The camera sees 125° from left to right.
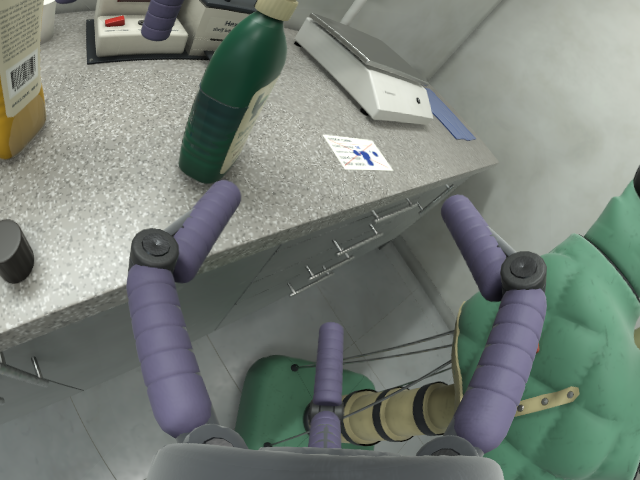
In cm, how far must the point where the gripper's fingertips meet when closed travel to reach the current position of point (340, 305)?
136.6

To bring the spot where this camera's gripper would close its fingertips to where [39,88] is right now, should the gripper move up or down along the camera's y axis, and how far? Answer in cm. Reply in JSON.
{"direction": "up", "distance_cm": 15.8}

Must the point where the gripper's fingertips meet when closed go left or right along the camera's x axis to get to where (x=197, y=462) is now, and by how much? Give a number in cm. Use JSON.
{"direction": "left", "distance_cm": 2.6}

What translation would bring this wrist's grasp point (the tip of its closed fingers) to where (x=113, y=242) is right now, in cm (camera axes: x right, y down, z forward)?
(-18.4, -0.5, 7.8)

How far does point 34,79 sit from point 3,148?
2.85 inches

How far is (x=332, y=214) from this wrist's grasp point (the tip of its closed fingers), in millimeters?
241

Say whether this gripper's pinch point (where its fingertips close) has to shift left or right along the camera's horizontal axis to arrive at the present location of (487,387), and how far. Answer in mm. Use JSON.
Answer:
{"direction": "right", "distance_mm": 28}

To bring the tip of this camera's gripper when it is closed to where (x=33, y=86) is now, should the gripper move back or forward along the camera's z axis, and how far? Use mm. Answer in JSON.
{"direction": "forward", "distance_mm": 27}

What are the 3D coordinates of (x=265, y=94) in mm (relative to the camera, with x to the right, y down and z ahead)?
(-49, -131, 240)

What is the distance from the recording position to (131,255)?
6.7cm

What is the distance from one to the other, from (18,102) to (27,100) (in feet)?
0.048

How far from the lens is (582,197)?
3.398 feet

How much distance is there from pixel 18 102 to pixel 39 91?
0.036m

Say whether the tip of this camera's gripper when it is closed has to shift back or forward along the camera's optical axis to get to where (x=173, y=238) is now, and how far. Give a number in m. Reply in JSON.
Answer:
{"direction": "back", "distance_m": 0.054}

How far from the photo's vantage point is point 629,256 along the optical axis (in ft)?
0.791

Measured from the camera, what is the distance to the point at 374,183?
0.456 m

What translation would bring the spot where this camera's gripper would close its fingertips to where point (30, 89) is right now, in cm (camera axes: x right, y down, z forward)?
(-28.2, -14.9, 2.5)

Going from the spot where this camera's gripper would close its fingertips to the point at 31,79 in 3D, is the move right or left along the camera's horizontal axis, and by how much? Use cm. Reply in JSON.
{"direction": "left", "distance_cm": 27.7}

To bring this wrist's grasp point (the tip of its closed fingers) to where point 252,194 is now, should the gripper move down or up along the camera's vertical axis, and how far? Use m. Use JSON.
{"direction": "up", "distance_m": 0.057}

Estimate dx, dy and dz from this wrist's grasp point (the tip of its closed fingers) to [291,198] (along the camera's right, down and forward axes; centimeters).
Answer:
(-4.1, -5.6, 21.4)
